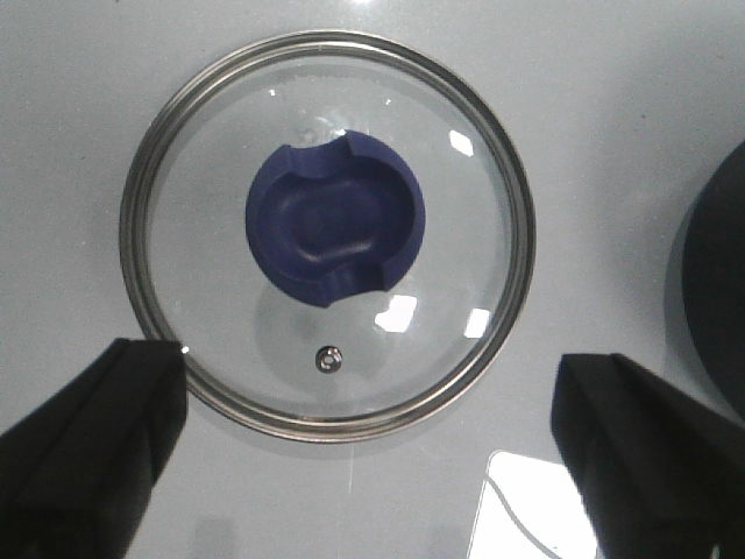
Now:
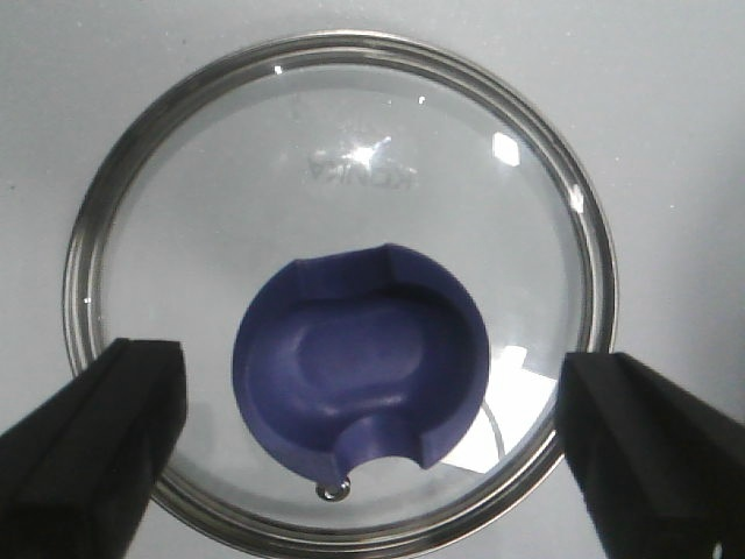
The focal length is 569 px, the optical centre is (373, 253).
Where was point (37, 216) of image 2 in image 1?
[101, 177]
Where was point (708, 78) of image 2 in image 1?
[577, 52]
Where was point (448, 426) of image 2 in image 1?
[400, 257]
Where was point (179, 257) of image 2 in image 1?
[204, 202]
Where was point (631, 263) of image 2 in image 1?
[543, 186]
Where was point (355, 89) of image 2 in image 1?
[326, 75]
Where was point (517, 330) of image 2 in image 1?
[463, 243]
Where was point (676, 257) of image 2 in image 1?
[577, 180]
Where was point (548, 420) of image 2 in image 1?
[498, 315]
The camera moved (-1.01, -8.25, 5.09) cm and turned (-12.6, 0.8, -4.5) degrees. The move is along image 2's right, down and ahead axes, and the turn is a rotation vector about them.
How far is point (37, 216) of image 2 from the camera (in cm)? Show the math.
In image 1: (101, 177)
Lens distortion: small
With the camera's turn undone = (101, 177) rotated by (12.6, -0.8, 4.5) degrees = (87, 19)
Shift in y = 19 − 216 = -197 px
Pixels from centre = 19 − 253 = -234 px
Depth = (focal length × move down − pixels from centre × move ahead) ÷ shift = (569 × (-8.25) − (-234) × 5.09) ÷ (-197) = (-4694.25 − (-1191.06)) ÷ (-197) = -3503.19 ÷ (-197) = 17.8 cm
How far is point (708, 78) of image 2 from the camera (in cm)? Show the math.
In image 1: (577, 52)
Lens distortion: small
With the camera's turn undone = (577, 52) rotated by (12.6, -0.8, 4.5) degrees = (611, -82)
Shift in y = -82 − 78 = -160 px
Pixels from centre = -82 − 253 = -335 px
Depth = (focal length × move down − pixels from centre × move ahead) ÷ shift = (569 × (-8.25) − (-335) × 5.09) ÷ (-160) = (-4694.25 − (-1705.15)) ÷ (-160) = -2989.1 ÷ (-160) = 18.7 cm
